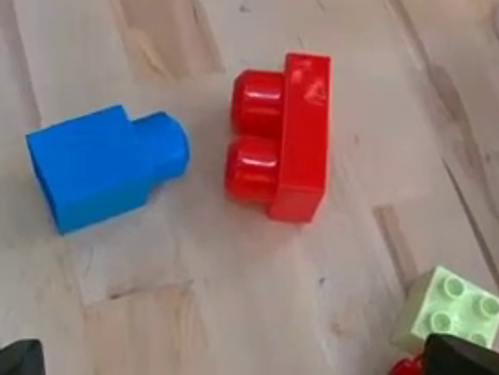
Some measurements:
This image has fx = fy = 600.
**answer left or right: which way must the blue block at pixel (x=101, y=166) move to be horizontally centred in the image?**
right

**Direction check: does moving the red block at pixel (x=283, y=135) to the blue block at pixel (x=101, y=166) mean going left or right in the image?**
left

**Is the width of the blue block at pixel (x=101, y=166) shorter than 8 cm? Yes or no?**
Yes

